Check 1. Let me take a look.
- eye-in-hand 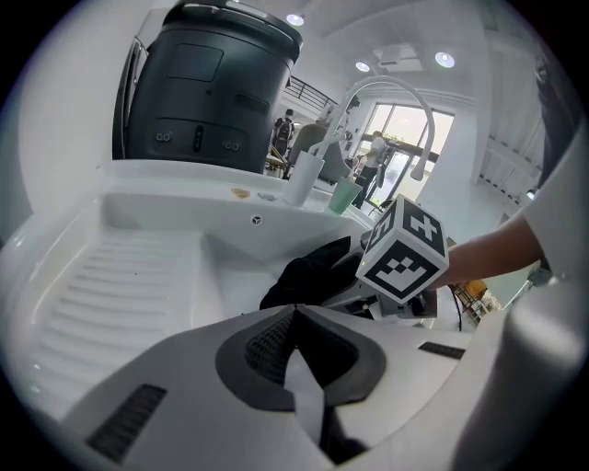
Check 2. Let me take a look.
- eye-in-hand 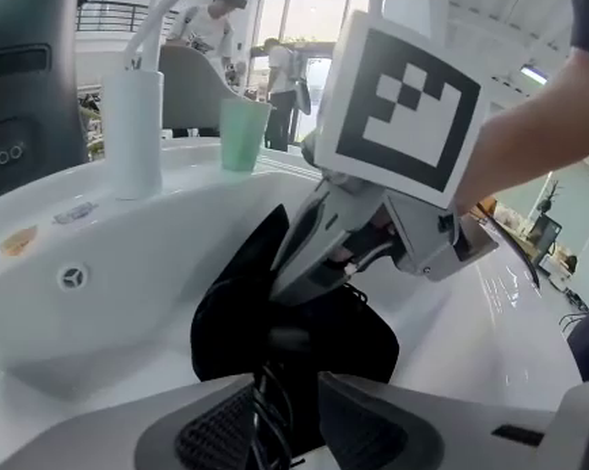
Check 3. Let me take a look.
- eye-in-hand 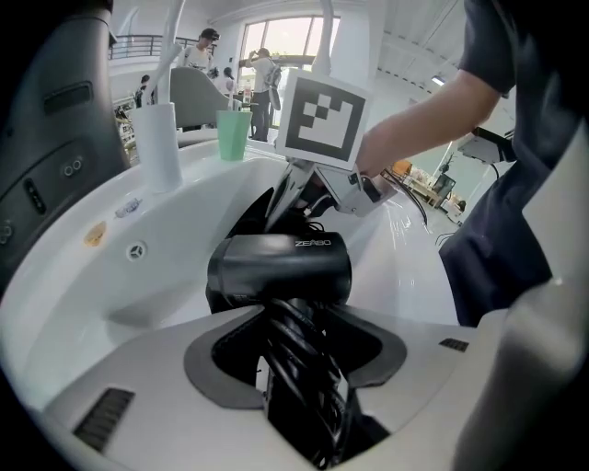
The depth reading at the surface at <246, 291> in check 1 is 253 mm.
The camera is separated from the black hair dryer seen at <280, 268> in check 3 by 109 mm.
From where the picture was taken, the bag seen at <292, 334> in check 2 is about 159 mm away.
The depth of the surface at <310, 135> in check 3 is 86 mm.
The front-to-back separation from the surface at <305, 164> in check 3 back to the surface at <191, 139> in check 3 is 459 mm.
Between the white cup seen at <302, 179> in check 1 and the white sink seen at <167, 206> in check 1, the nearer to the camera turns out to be the white sink.
